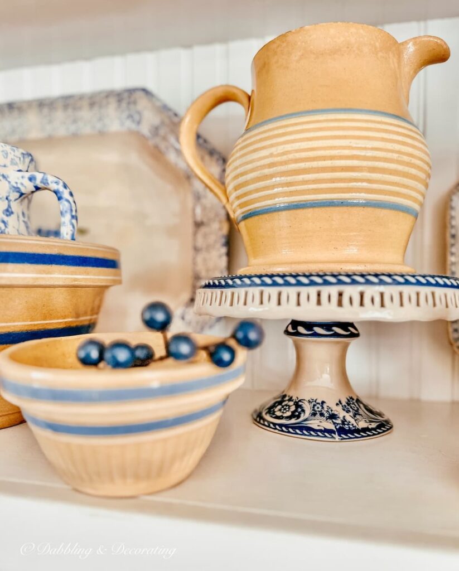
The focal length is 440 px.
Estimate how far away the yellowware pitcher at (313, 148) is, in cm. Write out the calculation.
Endpoints: (181, 150), (428, 152)
True span ≈ 19.0 cm
Span in the image = √((428 − 181)² + (152 − 150)²) = 247 px
Distance from the camera = focal length × true span / span in the image = 440 × 19.0 / 247 = 33.8 cm
